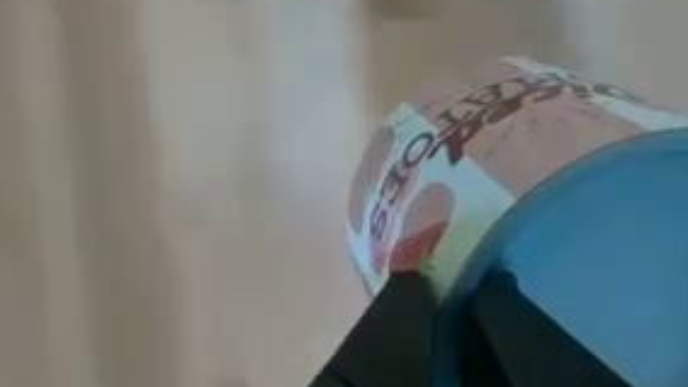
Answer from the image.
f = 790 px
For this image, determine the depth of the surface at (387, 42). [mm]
I'd say 345 mm.

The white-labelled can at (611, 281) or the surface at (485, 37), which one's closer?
I'd say the white-labelled can at (611, 281).

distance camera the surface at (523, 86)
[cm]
I'd estimate 12.7 cm.

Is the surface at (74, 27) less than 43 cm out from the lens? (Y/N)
Y

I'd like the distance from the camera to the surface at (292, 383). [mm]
Its depth is about 333 mm.

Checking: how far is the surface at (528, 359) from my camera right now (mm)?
76 mm from the camera.

